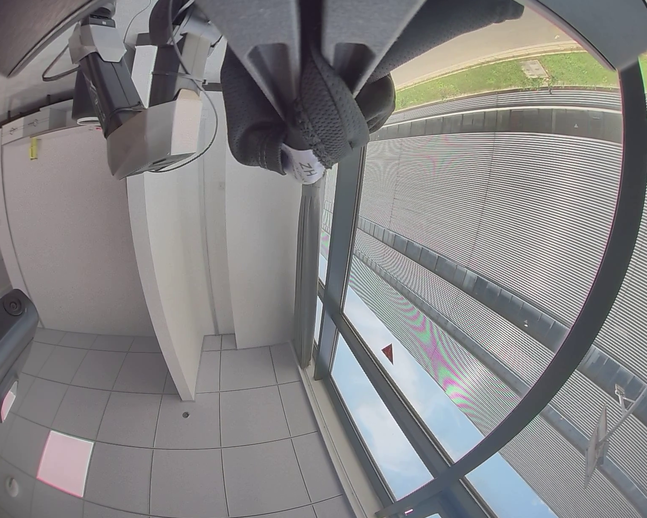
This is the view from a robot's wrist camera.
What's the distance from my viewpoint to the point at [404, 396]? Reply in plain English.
Around 1.08 m.
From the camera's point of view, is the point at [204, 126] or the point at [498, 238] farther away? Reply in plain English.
The point at [204, 126] sits farther back.
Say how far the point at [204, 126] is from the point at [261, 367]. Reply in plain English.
Straight line: 2.47 m.
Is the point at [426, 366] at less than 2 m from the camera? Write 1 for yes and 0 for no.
1
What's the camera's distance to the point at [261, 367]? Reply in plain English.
It's about 2.27 m away.
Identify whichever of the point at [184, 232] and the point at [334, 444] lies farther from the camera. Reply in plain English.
It would be the point at [184, 232].
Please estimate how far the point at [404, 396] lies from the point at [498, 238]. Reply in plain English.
approx 0.95 m
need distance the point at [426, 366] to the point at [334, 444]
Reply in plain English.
Somewhere around 1.37 m.
